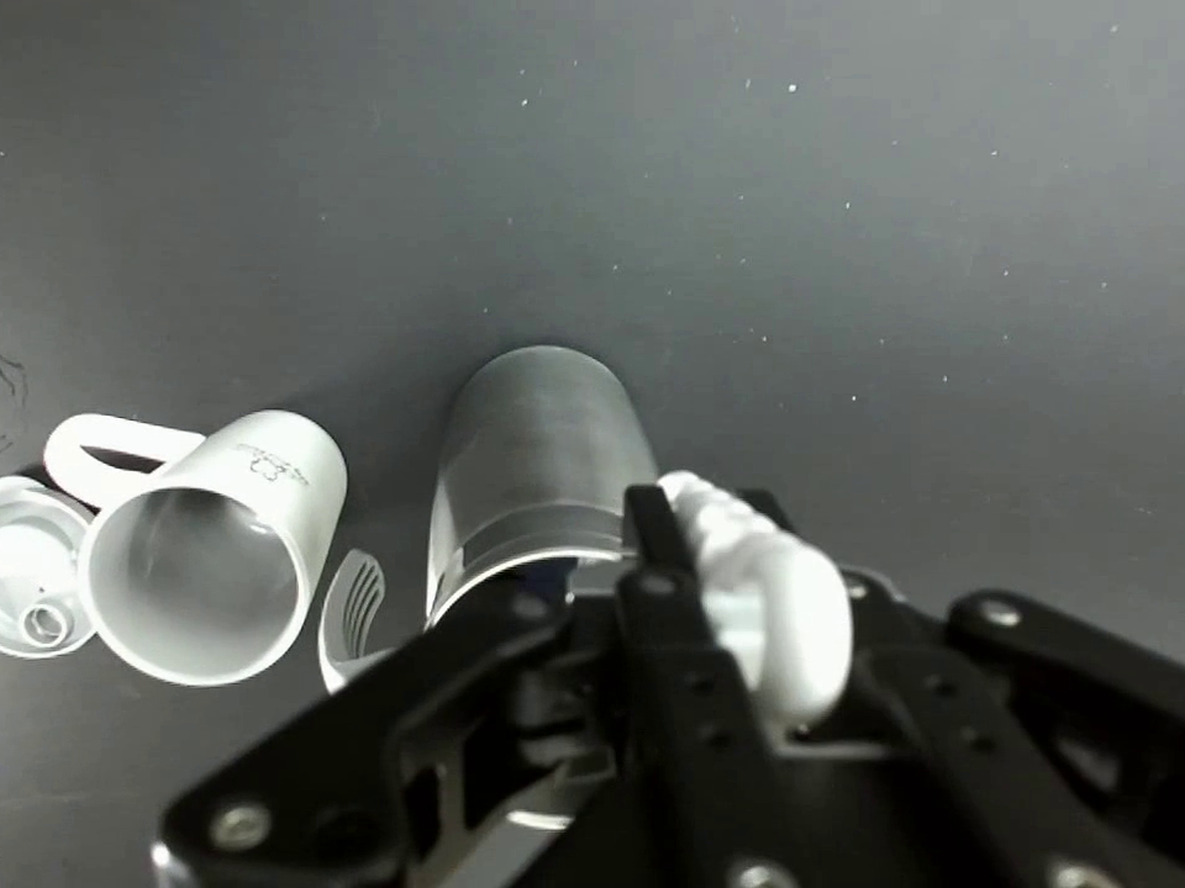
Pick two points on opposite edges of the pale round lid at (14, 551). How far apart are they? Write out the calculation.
True span ≈ 9.3 cm
Endpoints: (13, 476), (17, 655)
Span in the image = √((17 − 13)² + (655 − 476)²) = 179 px
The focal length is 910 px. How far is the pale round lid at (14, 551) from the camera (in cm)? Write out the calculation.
Depth = focal length × true span ÷ span in the image = 910 × 9.3 ÷ 179 = 47.3 cm
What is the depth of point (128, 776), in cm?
51.2
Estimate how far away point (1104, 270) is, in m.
0.439
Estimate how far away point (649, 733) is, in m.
0.092
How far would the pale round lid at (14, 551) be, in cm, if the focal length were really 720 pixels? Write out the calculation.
Depth = focal length × true span ÷ span in the image = 720 × 9.3 ÷ 179 = 37.4 cm
